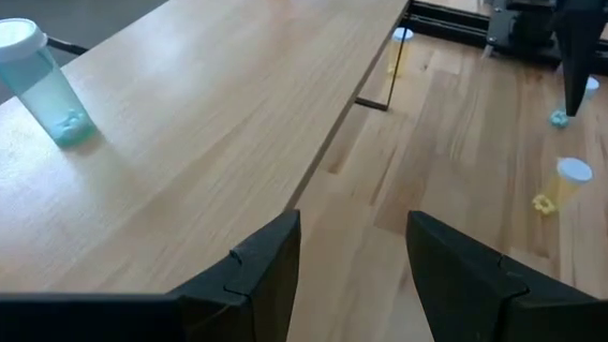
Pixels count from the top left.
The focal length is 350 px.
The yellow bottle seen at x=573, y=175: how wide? 0.026 m
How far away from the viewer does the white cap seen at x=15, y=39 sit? 0.156 m
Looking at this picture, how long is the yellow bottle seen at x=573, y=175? 0.066 m
